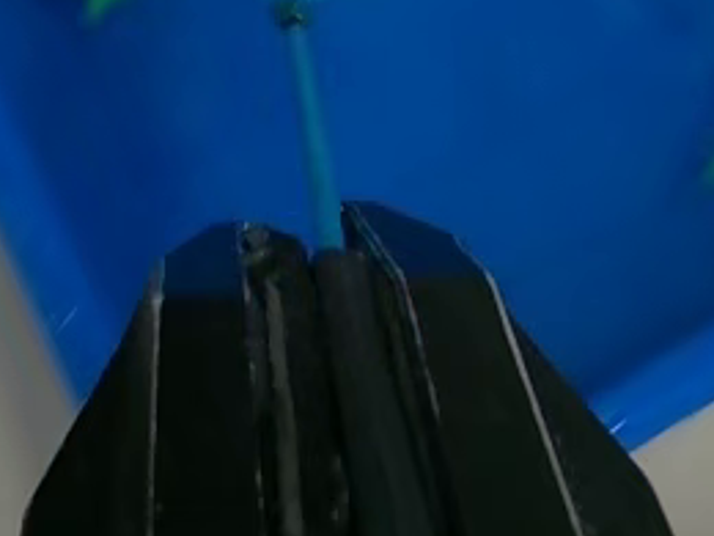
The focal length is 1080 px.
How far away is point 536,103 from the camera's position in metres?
0.268

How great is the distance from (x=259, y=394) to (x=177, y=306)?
11mm

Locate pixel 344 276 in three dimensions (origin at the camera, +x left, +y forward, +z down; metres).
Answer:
(0.001, 0.076, 0.000)

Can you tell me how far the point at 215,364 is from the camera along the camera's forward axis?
0.222 ft

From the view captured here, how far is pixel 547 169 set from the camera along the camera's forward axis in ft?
0.860

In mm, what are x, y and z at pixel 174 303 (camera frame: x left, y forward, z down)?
(13, 73, 2)

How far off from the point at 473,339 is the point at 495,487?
0.43 inches

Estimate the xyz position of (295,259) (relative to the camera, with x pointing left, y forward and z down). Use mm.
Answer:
(5, 80, -1)

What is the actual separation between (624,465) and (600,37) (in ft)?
0.745

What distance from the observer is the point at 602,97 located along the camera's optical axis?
27.0cm

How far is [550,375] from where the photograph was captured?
2.73 inches

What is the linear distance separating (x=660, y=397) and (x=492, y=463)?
0.138 meters

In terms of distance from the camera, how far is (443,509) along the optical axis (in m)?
0.062

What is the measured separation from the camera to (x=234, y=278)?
0.247ft

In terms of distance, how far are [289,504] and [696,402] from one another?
14.8 centimetres

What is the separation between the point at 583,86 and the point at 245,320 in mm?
216

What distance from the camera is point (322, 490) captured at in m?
0.064

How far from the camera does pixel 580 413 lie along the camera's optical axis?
0.068m
